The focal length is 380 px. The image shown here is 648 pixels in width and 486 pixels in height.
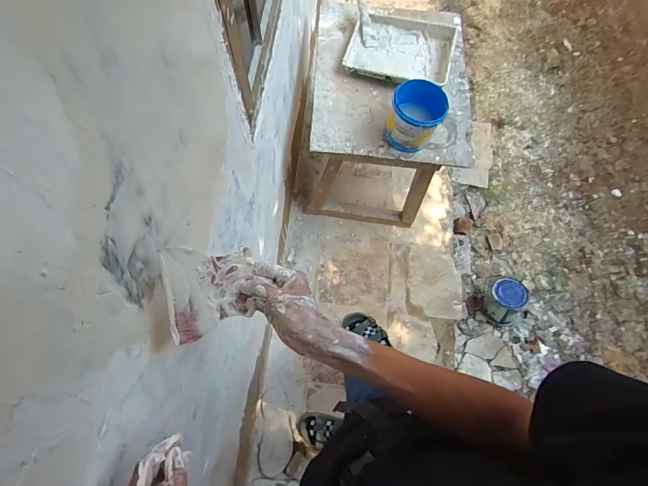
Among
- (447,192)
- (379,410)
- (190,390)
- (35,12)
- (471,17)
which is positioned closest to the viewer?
(35,12)

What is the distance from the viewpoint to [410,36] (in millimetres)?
1368

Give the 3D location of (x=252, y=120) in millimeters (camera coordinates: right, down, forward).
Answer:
(-168, -291, 891)

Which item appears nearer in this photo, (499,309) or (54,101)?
(54,101)

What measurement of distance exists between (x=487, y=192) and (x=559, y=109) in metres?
0.79

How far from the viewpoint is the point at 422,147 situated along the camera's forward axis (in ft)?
3.94

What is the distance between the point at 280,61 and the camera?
1110 millimetres

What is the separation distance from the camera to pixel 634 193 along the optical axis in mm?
2062

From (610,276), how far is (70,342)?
2.25 m

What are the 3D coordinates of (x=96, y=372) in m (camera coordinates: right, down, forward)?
(-0.217, 0.124, 0.368)

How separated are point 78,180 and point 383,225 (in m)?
1.46

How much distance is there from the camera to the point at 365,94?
1.29 meters

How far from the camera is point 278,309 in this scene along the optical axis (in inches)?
17.67

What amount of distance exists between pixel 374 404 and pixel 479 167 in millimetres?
1697

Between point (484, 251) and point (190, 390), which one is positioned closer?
point (190, 390)

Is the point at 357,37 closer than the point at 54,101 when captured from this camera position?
No

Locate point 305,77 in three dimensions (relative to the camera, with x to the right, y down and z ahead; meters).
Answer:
(-0.082, -0.754, 1.711)

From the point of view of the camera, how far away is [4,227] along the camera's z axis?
24.4 cm

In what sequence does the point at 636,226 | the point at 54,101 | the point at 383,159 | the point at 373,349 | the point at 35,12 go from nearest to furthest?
1. the point at 35,12
2. the point at 54,101
3. the point at 373,349
4. the point at 383,159
5. the point at 636,226

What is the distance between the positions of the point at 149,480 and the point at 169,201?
30.3 cm

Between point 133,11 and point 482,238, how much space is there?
1.82m

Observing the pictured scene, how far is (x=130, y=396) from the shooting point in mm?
440

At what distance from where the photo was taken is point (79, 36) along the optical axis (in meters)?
0.29
